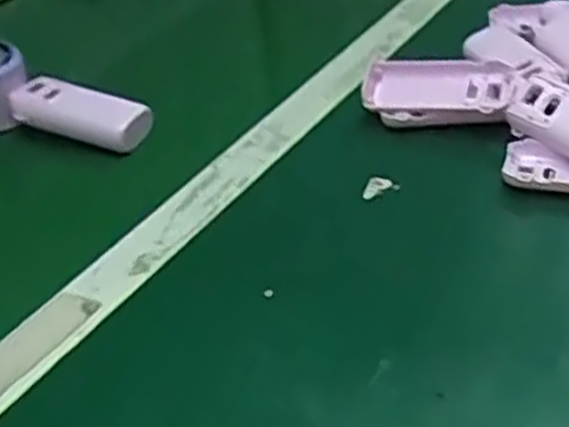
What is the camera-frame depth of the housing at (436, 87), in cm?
58.5
